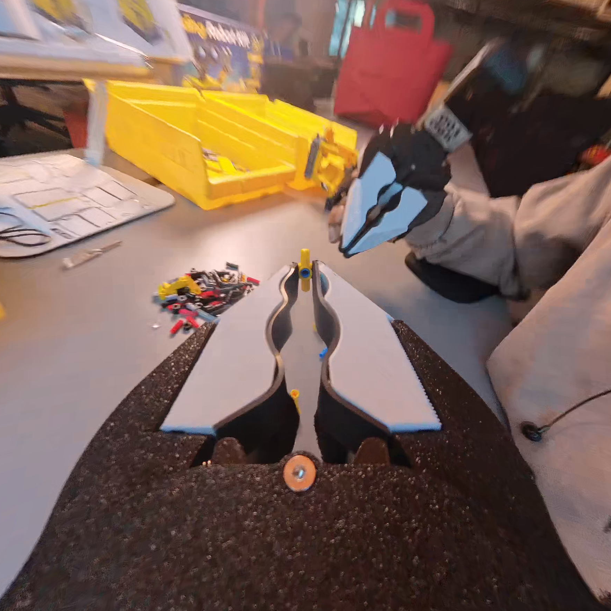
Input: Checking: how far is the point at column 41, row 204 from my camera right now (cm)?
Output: approximately 32.3cm
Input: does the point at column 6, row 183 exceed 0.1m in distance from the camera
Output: yes
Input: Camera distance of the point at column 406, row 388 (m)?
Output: approximately 0.074m
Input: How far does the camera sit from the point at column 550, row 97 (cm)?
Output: approximately 102.5cm
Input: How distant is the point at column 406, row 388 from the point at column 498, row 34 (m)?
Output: approximately 6.466m
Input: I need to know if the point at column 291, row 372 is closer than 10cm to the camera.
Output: no
